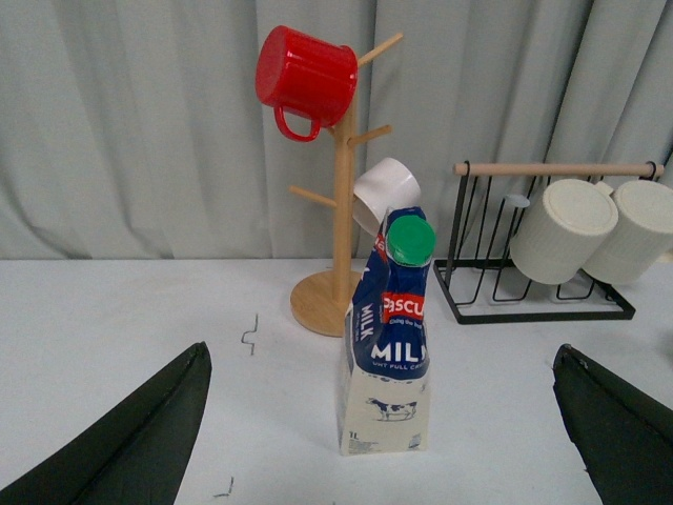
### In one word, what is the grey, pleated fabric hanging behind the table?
Curtain

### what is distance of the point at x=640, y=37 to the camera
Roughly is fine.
About 450 mm

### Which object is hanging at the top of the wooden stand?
A red mug is hanging at the top of the wooden stand.

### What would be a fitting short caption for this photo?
Tabletop with drinkware and a carton

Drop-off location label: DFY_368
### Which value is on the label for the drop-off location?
The drop-off location label is DFY_368.

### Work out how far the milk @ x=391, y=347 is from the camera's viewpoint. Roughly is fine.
About 272 mm

